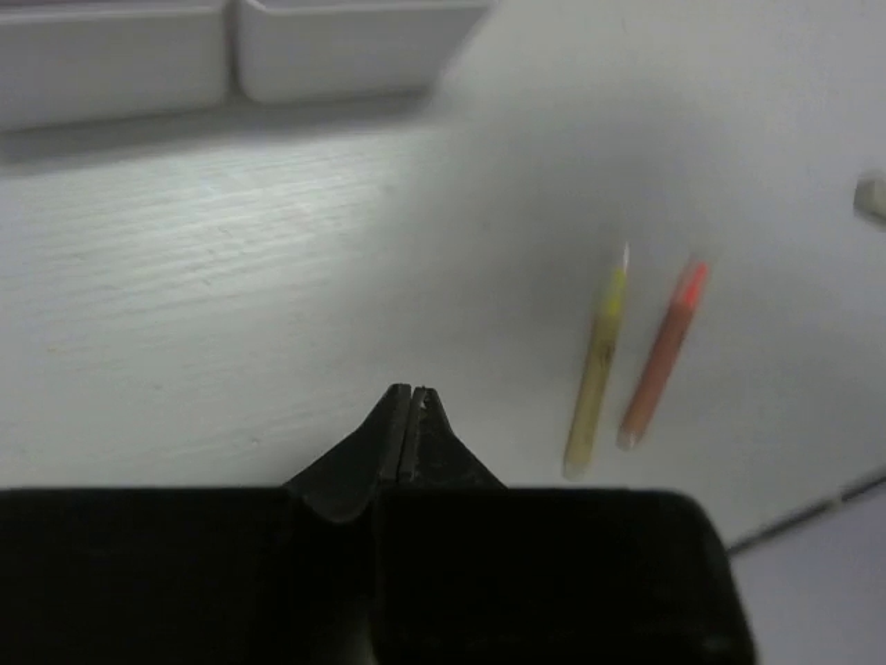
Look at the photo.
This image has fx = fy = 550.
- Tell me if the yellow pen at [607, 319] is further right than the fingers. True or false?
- True.
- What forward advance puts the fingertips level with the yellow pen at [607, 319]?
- The yellow pen at [607, 319]: 101 millimeters.
